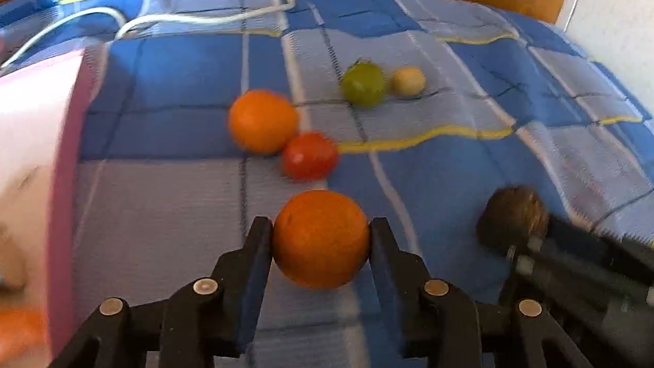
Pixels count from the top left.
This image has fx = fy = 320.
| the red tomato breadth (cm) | 3.0 |
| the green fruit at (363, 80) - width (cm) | 3.3 |
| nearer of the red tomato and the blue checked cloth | red tomato |
